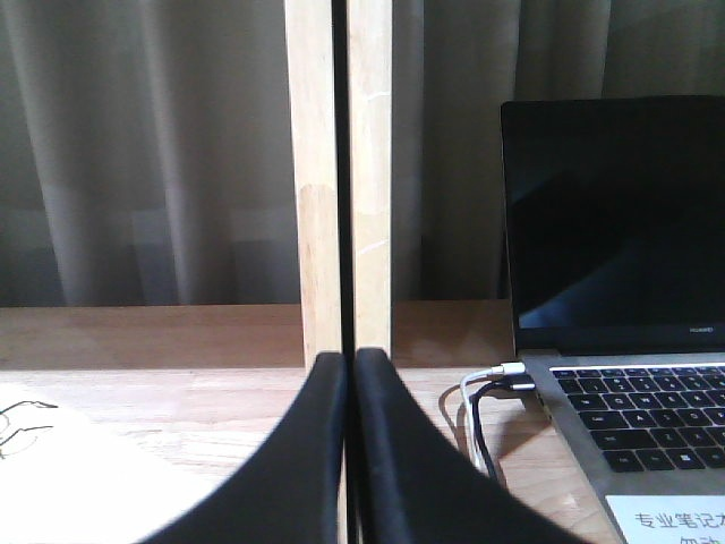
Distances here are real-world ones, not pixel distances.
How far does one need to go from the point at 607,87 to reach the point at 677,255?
0.695ft

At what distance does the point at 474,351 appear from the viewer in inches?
19.25

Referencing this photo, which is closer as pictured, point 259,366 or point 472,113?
point 259,366

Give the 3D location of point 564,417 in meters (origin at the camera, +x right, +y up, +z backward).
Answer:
(0.145, -0.114, -0.383)

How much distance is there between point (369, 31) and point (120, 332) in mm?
462

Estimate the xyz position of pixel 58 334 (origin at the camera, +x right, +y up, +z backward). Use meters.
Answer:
(-0.279, -0.082, -0.541)

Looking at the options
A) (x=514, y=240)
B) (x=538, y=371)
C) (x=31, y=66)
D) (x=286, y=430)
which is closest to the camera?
(x=286, y=430)

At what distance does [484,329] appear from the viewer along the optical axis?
528 mm

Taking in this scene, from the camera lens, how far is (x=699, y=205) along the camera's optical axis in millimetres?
476

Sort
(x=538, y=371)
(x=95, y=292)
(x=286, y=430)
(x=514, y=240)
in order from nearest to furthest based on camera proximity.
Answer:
(x=286, y=430), (x=538, y=371), (x=514, y=240), (x=95, y=292)

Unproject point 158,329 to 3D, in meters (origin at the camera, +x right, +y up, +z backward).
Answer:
(-0.187, -0.078, -0.548)

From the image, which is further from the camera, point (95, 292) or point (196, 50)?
point (95, 292)

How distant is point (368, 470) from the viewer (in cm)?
7.8

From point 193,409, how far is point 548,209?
0.328 metres

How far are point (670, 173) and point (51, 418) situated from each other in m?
0.528

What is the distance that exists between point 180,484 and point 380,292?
24.2 centimetres

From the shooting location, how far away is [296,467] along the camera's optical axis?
7.4cm

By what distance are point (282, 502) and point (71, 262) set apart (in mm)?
649

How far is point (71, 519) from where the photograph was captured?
328mm

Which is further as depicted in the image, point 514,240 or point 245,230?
point 245,230

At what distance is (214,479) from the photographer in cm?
35.3

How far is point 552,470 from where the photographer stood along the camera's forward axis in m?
0.354

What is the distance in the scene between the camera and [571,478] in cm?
34.8
